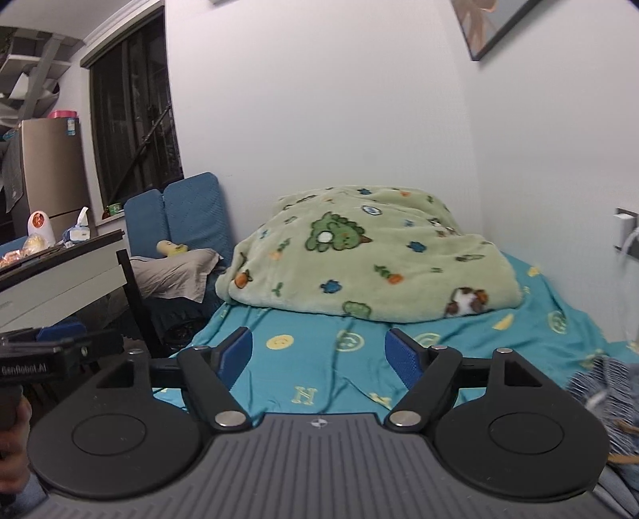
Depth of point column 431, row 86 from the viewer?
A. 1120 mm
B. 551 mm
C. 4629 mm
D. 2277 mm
A
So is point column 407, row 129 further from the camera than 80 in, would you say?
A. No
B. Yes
A
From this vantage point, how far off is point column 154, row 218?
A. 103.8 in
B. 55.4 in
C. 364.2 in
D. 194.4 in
B
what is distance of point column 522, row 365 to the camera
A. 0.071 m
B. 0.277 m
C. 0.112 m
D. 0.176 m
A
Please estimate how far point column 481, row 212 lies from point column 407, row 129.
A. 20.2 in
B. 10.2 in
A
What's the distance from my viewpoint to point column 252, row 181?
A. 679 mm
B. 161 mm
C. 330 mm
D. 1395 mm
D
